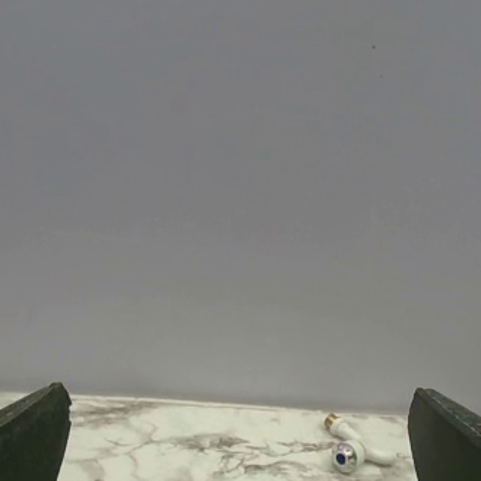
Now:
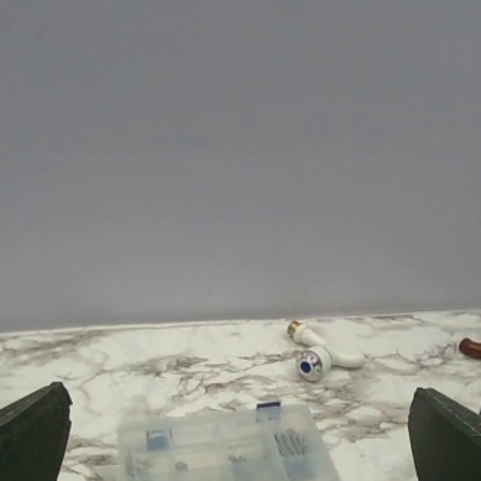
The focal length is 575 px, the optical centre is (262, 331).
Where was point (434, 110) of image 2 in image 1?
[478, 237]
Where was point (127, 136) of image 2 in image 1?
[205, 233]
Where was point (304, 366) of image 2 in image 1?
[340, 457]
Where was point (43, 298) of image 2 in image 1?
[104, 367]
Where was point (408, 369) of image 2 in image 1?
hidden
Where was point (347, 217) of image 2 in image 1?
[390, 323]
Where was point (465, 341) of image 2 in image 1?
out of view
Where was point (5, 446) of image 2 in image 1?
on the gripper
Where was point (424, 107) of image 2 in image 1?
[469, 234]
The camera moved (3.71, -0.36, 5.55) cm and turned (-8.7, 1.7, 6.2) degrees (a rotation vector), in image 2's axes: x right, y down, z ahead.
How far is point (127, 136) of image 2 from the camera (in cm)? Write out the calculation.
Match in image 1: (205, 233)
Lens distortion: small
Corrected for the turn = (205, 233) rotated by (8.7, -1.7, -6.2) degrees = (170, 148)
Disparity in x = 170 - 127 = 43 px
Pixels from centre = 170 - 262 = -92 px
Depth = (focal length × move right - pixels from centre × move ahead) / disparity = (575 × 3.71 - (-92) × 5.55) / 43 = (2133.25 - (-510.6)) / 43 = 2643.85 / 43 = 61.5 cm
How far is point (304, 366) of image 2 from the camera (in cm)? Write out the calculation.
Match in image 1: (340, 457)
Lens distortion: small
Corrected for the turn = (340, 457) rotated by (8.7, -1.7, -6.2) degrees = (329, 360)
Disparity in x = 329 - 304 = 25 px
Pixels from centre = 329 - 262 = 67 px
Depth = (focal length × move right - pixels from centre × move ahead) / disparity = (575 × 3.71 - 67 × 5.55) / 25 = (2133.25 - 371.85) / 25 = 1761.4 / 25 = 70.5 cm
